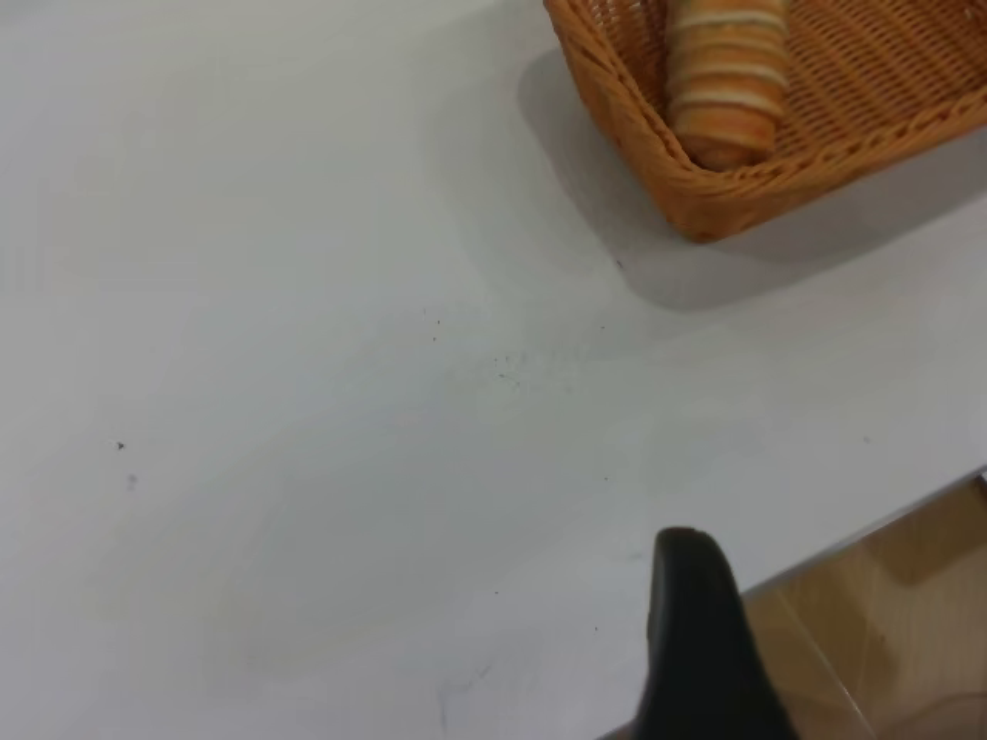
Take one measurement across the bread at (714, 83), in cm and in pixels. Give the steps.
Real span ~ 6.1 cm
Endpoints: (668, 83), (787, 85)
Span in pixels = sqrt((787 - 668)**2 + (85 - 83)**2) = 119 px
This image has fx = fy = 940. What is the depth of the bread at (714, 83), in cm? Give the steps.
Depth = focal length * real span / span in pixels = 940 * 6.1 / 119 = 48.2 cm
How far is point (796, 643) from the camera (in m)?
1.23
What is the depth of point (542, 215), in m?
0.53
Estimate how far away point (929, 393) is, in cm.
46.5
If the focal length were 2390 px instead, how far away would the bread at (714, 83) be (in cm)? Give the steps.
Depth = focal length * real span / span in pixels = 2390 * 6.1 / 119 = 122.5 cm
